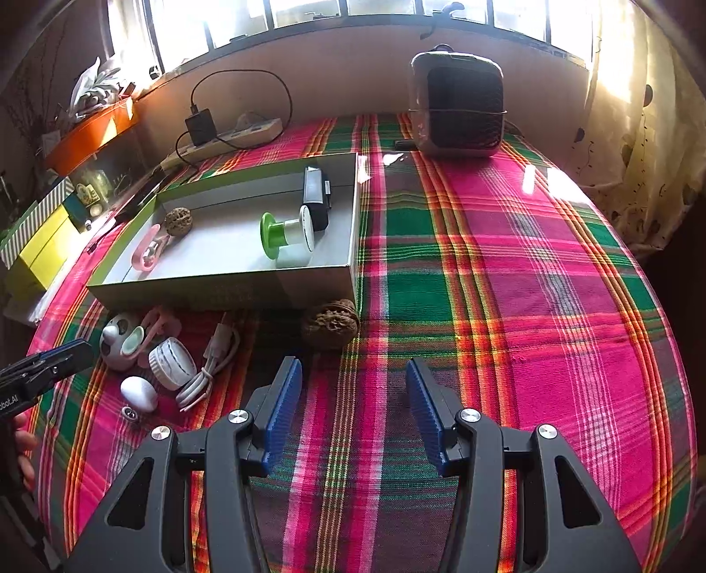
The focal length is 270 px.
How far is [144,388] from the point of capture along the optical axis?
0.119 metres

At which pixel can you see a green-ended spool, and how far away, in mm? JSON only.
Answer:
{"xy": [283, 236], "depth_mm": 175}

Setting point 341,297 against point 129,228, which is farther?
point 129,228

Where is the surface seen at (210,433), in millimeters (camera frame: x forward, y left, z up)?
(65, 42, -41)

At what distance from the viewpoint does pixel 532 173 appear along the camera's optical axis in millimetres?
258

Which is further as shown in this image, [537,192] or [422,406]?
[537,192]

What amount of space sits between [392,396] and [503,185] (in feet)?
0.799

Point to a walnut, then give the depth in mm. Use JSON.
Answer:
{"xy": [330, 324], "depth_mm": 127}

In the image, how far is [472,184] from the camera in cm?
23.8

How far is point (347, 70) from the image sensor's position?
1.246 feet

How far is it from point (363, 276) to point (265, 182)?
0.153 m

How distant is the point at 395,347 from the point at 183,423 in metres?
0.128

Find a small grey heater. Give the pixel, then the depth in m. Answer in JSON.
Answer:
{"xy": [457, 110], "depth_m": 0.226}

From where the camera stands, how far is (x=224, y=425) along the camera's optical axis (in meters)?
0.070

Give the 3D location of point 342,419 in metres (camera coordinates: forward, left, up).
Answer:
(0.119, 0.004, -0.058)

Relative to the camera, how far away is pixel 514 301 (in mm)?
148

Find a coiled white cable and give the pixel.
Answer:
[208, 370]

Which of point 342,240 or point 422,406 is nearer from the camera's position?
point 422,406

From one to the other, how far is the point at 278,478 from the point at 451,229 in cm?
19.9

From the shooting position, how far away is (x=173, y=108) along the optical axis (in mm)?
409

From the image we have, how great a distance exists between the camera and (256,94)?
0.415 m
